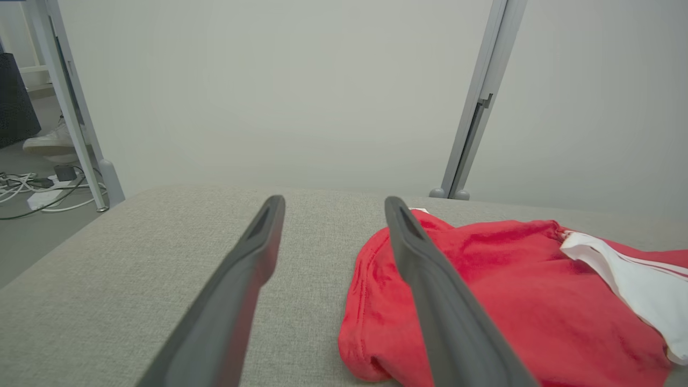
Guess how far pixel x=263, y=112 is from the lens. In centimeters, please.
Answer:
65.8
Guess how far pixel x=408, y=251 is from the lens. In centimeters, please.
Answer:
7.9
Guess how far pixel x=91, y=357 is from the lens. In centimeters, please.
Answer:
18.4
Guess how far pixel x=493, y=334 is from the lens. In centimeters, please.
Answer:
5.6
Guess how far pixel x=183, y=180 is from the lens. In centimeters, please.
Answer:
75.4
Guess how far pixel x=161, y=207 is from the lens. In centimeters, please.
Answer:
37.0
